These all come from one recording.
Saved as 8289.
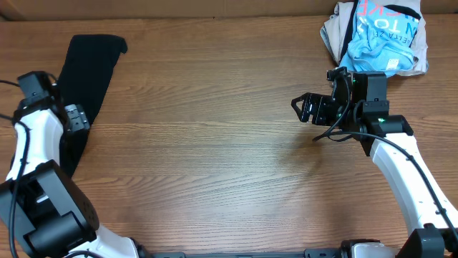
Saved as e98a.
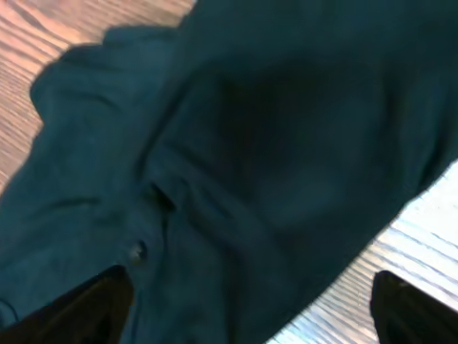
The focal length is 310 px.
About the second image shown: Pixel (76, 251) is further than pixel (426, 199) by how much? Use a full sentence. The depth offset of pixel (76, 251) relative to pixel (426, 199) is 5.3 cm.
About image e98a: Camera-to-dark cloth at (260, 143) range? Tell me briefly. The dark cloth at (260, 143) sits 16.1 cm from the camera.
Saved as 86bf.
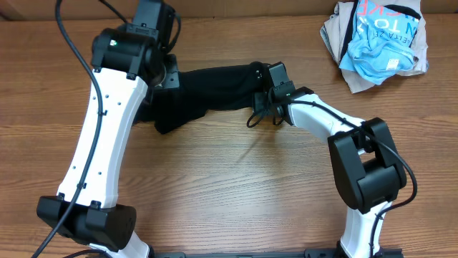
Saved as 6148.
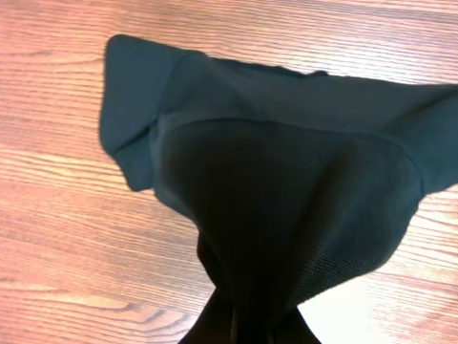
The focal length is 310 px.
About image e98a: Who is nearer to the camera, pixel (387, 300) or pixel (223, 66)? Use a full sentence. Weighing pixel (387, 300) against pixel (223, 66) for camera distance, the nearer is pixel (387, 300).
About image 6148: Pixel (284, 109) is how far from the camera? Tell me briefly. Measured from the camera, pixel (284, 109) is 32.8 cm away.
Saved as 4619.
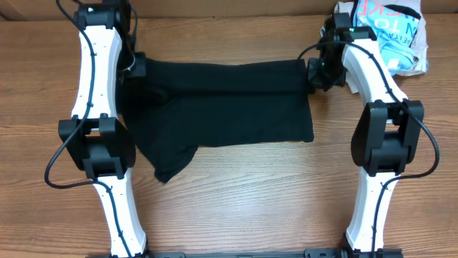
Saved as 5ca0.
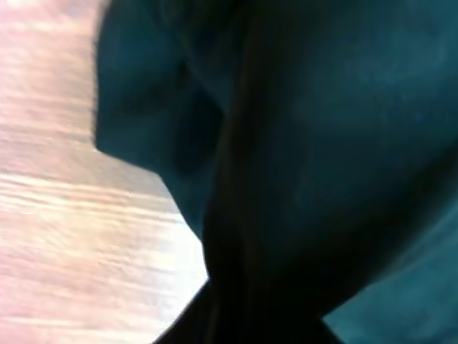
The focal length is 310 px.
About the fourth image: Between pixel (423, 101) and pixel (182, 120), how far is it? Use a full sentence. The vector from pixel (182, 120) to pixel (423, 101) has a length of 25.7 cm.
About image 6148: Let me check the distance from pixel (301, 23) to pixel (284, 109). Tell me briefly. The straight-line distance between pixel (301, 23) and pixel (284, 109) is 9.9 cm.
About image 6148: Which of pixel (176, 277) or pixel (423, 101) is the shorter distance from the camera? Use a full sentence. Of the two, pixel (176, 277) and pixel (423, 101), the one nearest the camera is pixel (423, 101).
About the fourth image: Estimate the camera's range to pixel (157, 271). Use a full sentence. The estimated depth of pixel (157, 271) from the camera is 37.3 cm.
